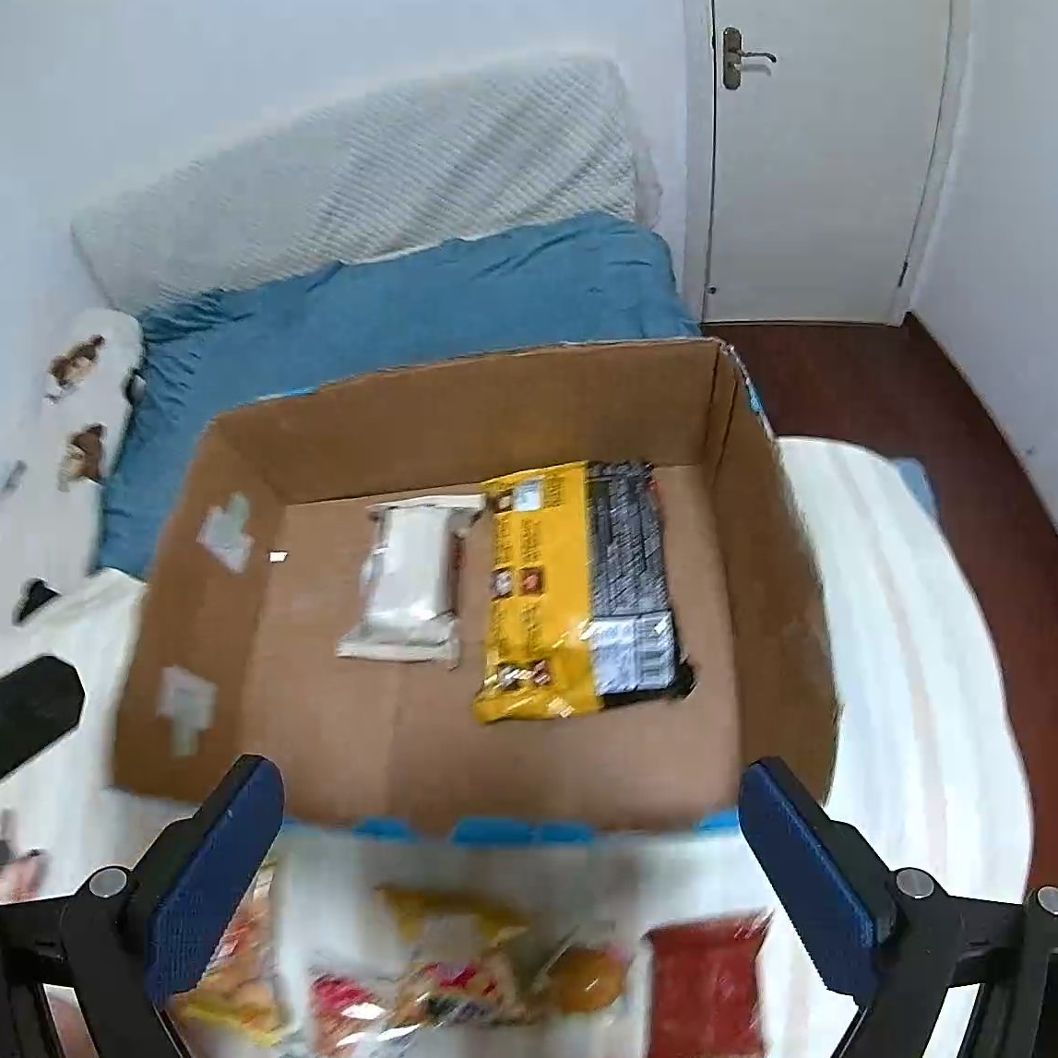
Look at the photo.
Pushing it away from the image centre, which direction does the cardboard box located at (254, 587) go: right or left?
left
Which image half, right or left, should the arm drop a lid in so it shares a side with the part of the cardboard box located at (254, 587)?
left
